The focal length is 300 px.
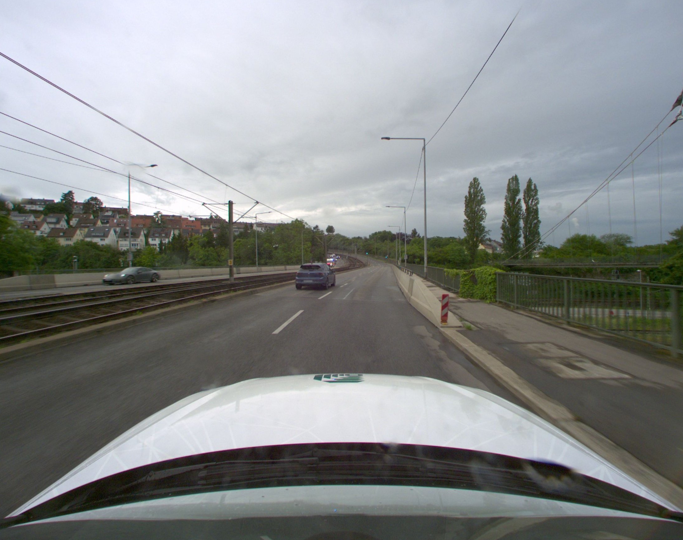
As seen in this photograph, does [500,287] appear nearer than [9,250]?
Yes

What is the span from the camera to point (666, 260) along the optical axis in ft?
46.6

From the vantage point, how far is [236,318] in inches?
309

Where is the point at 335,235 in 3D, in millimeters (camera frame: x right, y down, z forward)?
(-955, -5966, 51615)

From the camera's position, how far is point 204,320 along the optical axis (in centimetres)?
754

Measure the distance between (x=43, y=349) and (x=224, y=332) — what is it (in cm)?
286

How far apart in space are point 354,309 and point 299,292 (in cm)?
542

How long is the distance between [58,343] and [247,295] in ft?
26.3

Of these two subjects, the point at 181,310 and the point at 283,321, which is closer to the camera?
the point at 283,321

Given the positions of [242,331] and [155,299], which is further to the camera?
[155,299]

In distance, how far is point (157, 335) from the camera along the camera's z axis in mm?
6025

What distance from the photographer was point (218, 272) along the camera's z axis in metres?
39.0

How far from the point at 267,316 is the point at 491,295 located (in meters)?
7.36

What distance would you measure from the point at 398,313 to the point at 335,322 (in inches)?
84.5

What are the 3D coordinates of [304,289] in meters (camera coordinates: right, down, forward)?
(-1.92, 1.01, 15.78)

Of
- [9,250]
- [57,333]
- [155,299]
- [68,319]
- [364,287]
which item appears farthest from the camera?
[9,250]

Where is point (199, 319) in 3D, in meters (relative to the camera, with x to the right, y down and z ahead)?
(-3.63, 1.25, 7.67)

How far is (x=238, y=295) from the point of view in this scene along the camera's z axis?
12.5 metres

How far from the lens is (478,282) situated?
11672 millimetres

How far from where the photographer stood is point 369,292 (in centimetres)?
1482

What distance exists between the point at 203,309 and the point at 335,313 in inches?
164

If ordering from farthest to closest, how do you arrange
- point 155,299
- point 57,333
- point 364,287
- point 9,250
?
point 9,250 > point 364,287 > point 155,299 > point 57,333

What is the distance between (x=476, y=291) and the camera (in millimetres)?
11578
